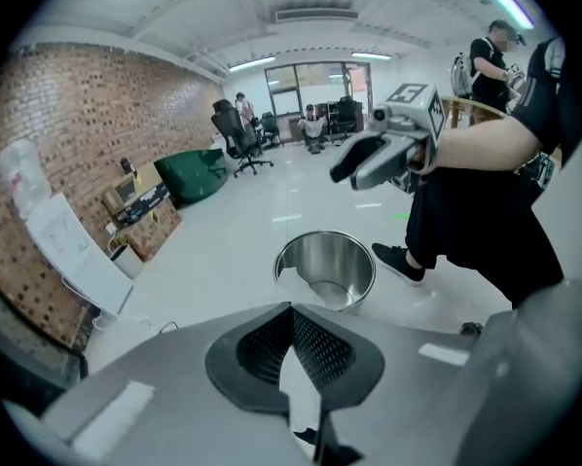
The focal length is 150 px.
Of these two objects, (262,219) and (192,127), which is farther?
(192,127)

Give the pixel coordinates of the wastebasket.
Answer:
(325, 270)

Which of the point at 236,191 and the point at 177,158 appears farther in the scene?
the point at 236,191

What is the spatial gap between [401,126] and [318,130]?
3.211 metres

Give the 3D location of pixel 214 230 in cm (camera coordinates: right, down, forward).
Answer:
(-64.3, -2.5, 115.0)

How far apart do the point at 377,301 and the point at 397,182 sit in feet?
1.703

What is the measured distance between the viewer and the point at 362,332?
0.216ft

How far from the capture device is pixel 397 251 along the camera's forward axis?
22.84 inches

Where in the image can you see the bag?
[303, 399]

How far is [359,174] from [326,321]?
0.470ft

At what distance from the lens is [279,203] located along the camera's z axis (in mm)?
1298

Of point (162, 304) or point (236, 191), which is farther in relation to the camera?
point (236, 191)

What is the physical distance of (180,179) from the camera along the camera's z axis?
148.1cm

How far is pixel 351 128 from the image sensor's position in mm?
3404

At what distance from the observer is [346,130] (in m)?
3.486

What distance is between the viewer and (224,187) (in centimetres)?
203.9

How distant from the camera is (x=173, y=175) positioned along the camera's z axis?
139.3 cm

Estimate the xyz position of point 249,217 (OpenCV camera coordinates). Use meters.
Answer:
(-0.348, -0.132, 1.204)

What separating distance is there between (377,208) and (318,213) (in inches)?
17.54
